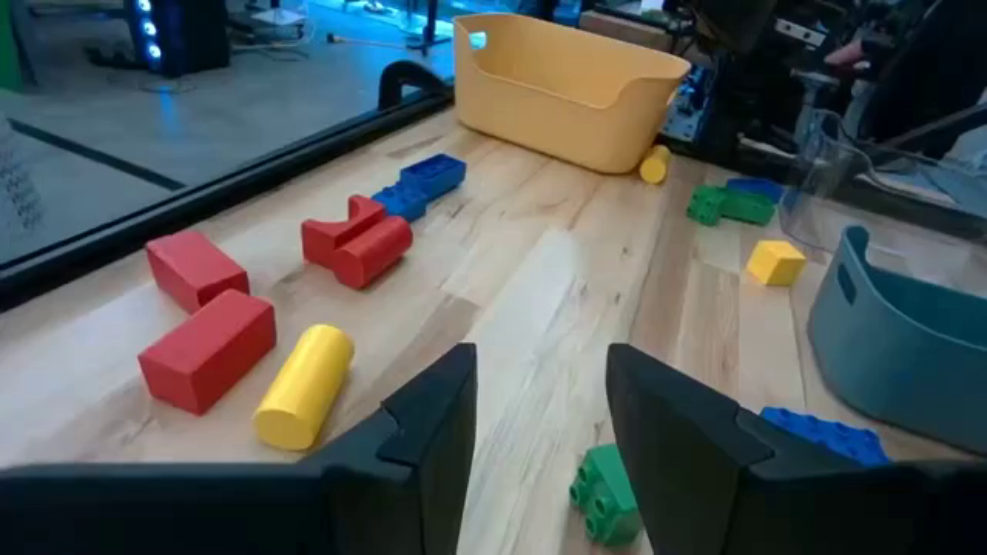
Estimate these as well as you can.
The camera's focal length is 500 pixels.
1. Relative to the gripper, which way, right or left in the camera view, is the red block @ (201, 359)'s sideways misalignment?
Left
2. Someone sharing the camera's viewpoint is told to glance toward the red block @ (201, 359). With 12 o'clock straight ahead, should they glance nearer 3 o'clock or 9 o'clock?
9 o'clock
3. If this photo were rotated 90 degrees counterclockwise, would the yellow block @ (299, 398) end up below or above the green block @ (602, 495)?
Below
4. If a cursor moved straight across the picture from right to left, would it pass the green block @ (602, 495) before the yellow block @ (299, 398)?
Yes
